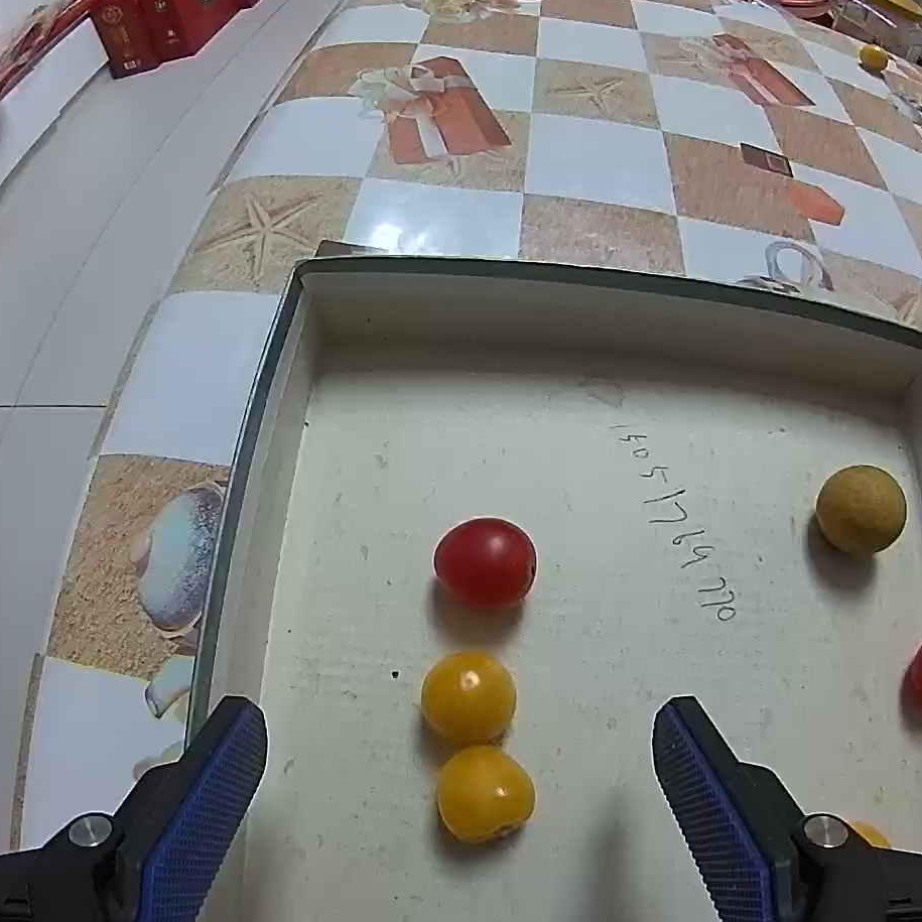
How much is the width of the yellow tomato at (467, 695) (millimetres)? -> 22 mm
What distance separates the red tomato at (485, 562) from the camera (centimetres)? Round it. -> 14 cm
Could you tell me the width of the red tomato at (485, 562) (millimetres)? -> 24 mm
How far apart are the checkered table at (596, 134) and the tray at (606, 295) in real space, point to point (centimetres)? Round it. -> 13 cm
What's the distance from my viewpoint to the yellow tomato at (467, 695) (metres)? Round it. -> 0.13 m
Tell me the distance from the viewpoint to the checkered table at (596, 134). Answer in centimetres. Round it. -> 23 cm
